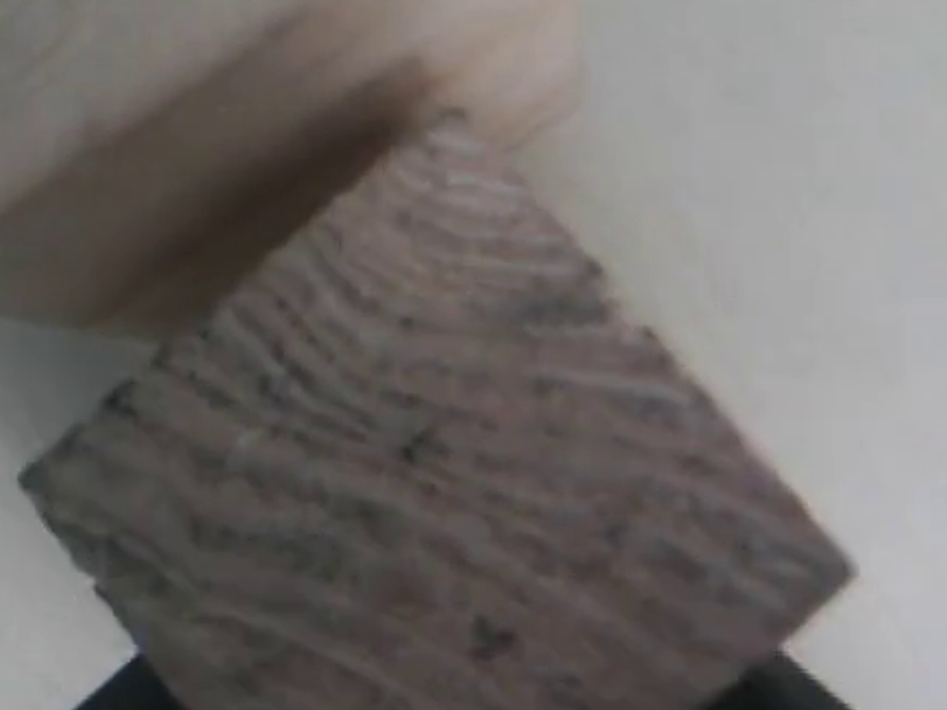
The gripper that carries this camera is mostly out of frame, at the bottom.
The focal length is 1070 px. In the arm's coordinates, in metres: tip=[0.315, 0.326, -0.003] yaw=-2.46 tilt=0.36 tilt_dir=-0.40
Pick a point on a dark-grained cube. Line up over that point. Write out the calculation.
Dark-grained cube: pixel (442, 563)
Where the gripper would land: (452, 697)
Offset right in the picture ≈ 0.005 m
Offset up in the picture ≈ 0.022 m
Picture right, in the arm's axes = (cos(yaw), sin(yaw)) = (cos(-2.46), sin(-2.46)) = (-0.777, -0.630)
Picture up, in the arm's axes = (-sin(yaw), cos(yaw)) = (0.630, -0.777)
Move = offset right * picture right + offset up * picture up = 0.005 * (-0.777, -0.630) + 0.022 * (0.630, -0.777) = (0.010, -0.020) m
Goal = tip + move = (0.315, 0.326) + (0.010, -0.020) = (0.325, 0.306) m
Distance to move = sqrt(0.010^2 + (-0.020)^2) = 0.022 m
Lined up already (within 0.02 m)? 0.022 >= 0.02, so no
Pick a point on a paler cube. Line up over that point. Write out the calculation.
Paler cube: pixel (137, 85)
Where the gripper would land: (452, 697)
Offset right in the picture ≈ -0.017 m
Offset up in the picture ≈ 0.057 m
Picture right, in the arm's axes = (cos(yaw), sin(yaw)) = (cos(-2.46), sin(-2.46)) = (-0.777, -0.630)
Picture up, in the arm's axes = (-sin(yaw), cos(yaw)) = (0.630, -0.777)
Move = offset right * picture right + offset up * picture up = -0.017 * (-0.777, -0.630) + 0.057 * (0.630, -0.777) = (0.049, -0.034) m
Goal = tip + move = (0.315, 0.326) + (0.049, -0.034) = (0.364, 0.292) m
Distance to move = sqrt(0.049^2 + (-0.034)^2) = 0.060 m
Lined up already (within 0.02 m)? 0.060 >= 0.02, so no
